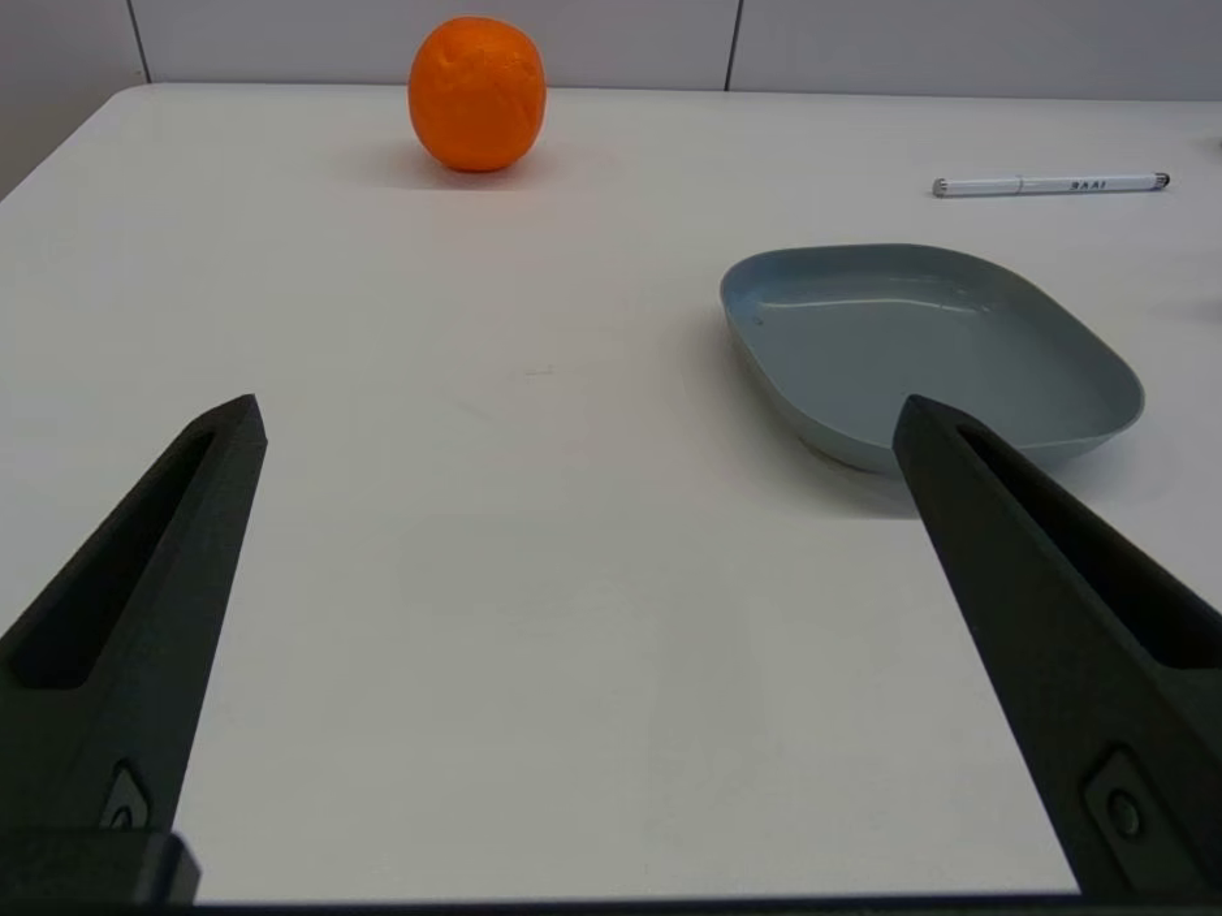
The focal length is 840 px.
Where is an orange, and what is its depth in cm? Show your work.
Pixel: (478, 68)
Endpoints: (407, 94), (545, 94)
Size in the image = 545 - 407 = 138 px
Physical size ≈ 7.2 cm
Depth = focal length × physical size / size in the image = 840 × 7.2 / 138 = 43.8 cm
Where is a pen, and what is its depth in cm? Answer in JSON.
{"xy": [1102, 182], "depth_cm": 46.5}
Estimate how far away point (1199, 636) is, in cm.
7.8
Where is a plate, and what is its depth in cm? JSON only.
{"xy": [871, 325], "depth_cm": 34.2}
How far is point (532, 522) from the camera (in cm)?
26.4
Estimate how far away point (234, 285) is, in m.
0.370
